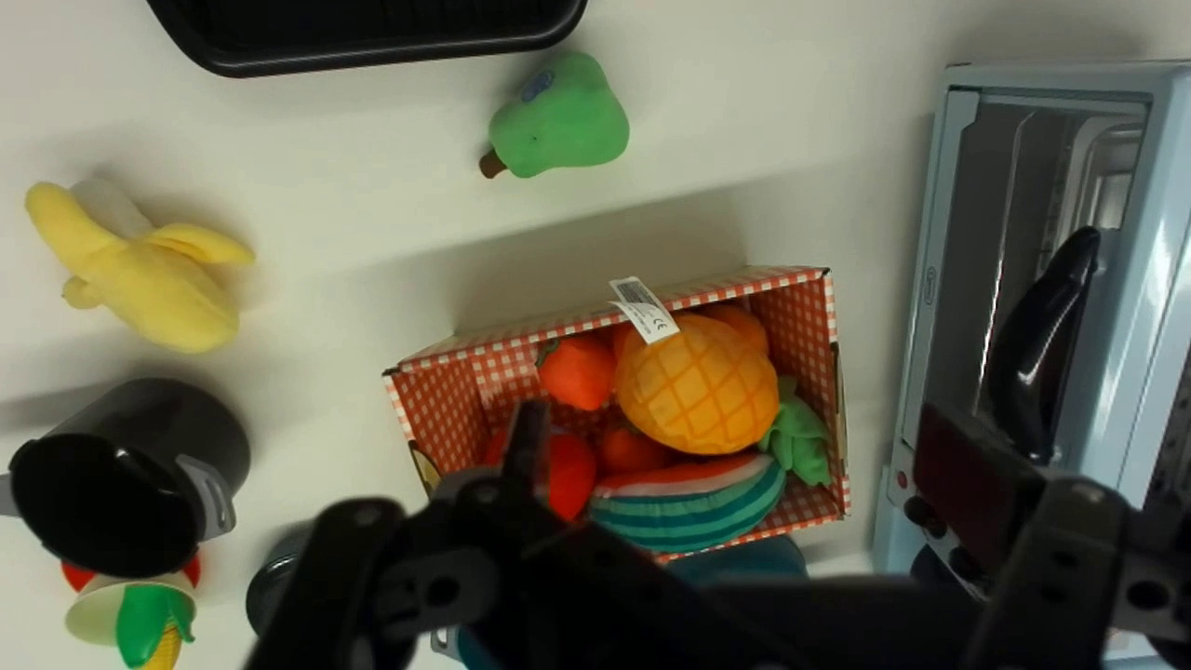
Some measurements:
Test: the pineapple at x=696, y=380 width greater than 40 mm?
yes
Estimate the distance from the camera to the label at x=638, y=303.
about 367 mm
